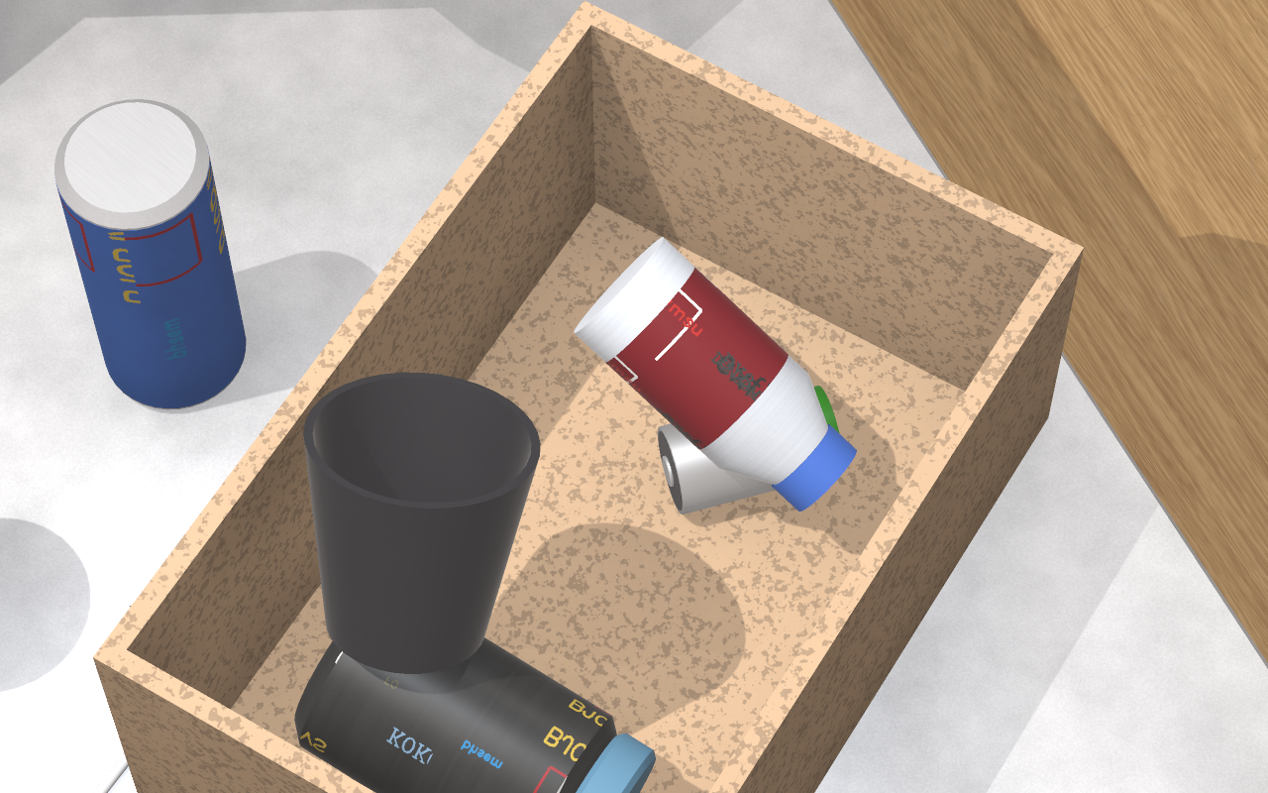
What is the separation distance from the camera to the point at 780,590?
4.102 ft

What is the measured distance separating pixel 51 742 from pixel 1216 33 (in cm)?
123.1

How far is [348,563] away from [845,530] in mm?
227

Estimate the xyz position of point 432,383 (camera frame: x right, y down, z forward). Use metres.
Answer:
(-0.066, -0.004, 1.144)

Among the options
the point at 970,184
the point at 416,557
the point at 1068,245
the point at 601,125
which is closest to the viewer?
the point at 416,557

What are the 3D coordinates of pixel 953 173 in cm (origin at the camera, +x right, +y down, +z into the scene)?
(20.2, -14.1, 219.7)

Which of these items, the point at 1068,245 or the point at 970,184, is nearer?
the point at 1068,245

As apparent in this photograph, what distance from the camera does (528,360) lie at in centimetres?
129.7

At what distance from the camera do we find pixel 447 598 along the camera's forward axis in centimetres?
111.3

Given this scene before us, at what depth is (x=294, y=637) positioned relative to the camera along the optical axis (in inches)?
48.89

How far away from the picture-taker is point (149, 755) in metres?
1.162

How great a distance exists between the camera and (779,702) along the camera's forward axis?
1.101 meters

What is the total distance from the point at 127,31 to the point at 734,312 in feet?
1.020

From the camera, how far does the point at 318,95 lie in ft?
4.461

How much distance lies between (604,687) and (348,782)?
6.50 inches

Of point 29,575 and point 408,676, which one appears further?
point 29,575

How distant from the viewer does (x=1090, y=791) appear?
1.215 m

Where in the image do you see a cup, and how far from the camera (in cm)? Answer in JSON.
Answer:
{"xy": [406, 553], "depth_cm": 109.6}
